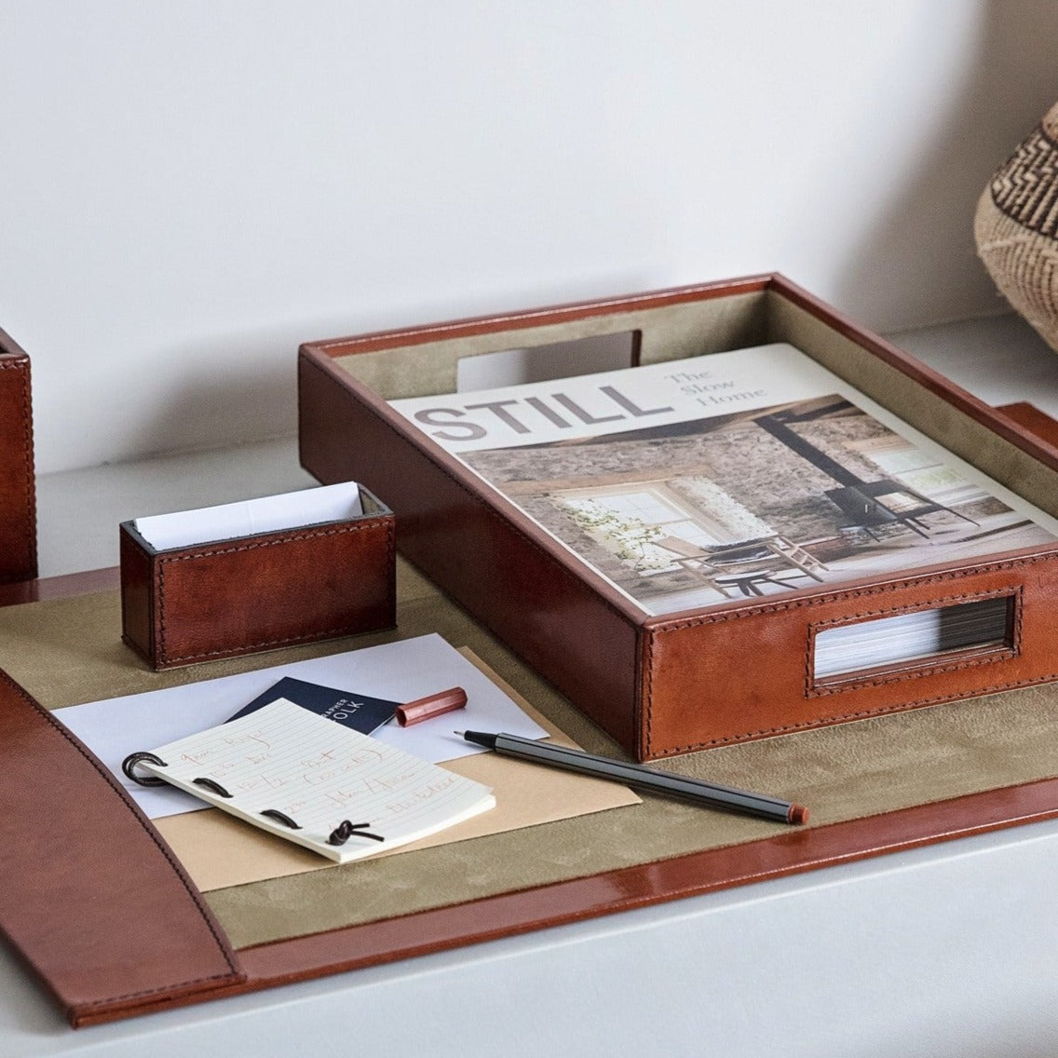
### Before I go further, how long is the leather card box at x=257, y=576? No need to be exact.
11 centimeters

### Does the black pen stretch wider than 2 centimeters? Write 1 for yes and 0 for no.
0

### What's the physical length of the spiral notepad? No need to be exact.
13 centimeters

